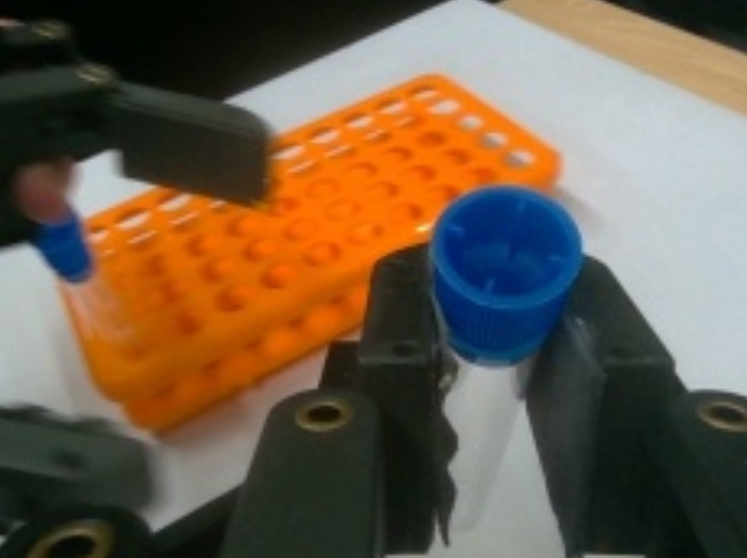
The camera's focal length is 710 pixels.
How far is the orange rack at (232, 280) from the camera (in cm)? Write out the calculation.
Real size ~ 23.7 cm
Edges: (82, 346), (517, 129)
Apparent size = sqrt((517 - 82)**2 + (346 - 129)**2) = 486 px
Distance from the camera = focal length * real size / apparent size = 710 * 23.7 / 486 = 34.6 cm
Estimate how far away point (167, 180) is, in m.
0.179
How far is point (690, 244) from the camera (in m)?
0.368
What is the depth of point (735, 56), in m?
0.530
